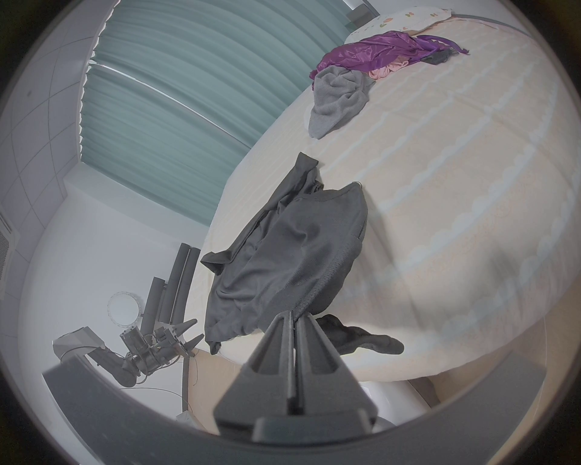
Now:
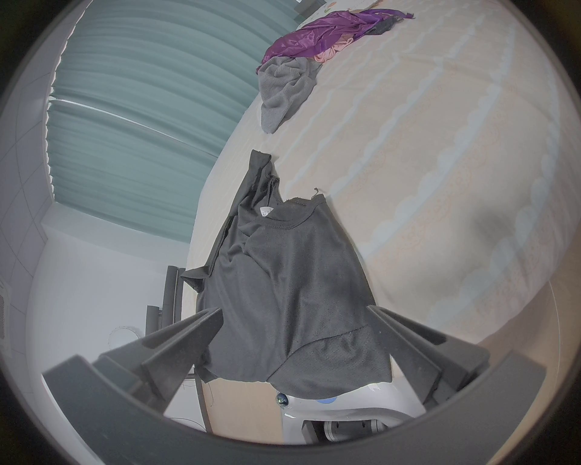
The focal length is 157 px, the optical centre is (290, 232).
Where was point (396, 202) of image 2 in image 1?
[432, 232]
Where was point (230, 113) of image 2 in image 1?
[269, 108]
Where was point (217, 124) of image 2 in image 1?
[255, 116]
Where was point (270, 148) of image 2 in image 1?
[315, 153]
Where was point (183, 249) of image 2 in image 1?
[201, 231]
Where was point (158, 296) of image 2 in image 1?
[166, 270]
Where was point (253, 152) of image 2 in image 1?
[301, 154]
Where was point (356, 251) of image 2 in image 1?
[392, 266]
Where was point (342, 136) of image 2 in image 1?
[393, 161]
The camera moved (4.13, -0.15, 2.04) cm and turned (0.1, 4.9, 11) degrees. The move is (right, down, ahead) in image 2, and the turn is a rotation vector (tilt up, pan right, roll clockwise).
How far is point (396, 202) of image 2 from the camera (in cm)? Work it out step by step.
Same point in image 1: (432, 232)
Lens distortion: too large to triangulate
Depth by eye ≈ 11.7 cm
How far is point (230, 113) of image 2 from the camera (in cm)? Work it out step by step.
Same point in image 1: (269, 108)
Lens distortion: too large to triangulate
Depth by eye ≈ 119.0 cm
